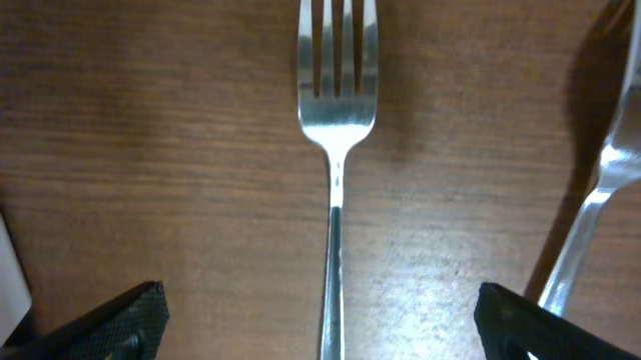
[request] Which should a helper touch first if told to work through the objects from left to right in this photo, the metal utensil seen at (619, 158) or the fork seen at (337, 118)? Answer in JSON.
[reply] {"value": "the fork"}
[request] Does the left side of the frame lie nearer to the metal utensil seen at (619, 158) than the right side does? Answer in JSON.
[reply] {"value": "no"}
